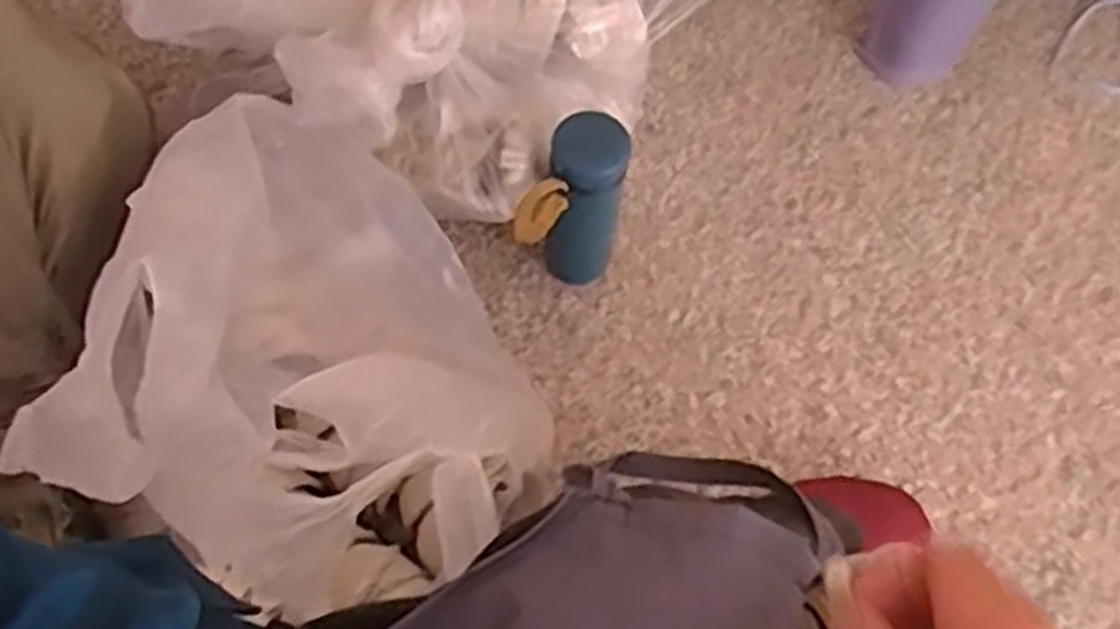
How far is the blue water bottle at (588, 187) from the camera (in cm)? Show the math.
Opposite edges: (598, 111), (565, 284)
True span ≈ 15.8 cm
Apparent span = √((598 − 565)² + (284 − 111)²) = 176 px
Focal length ≈ 990 px
Depth = focal length × true span ÷ apparent span = 990 × 15.8 ÷ 176 = 88.9 cm
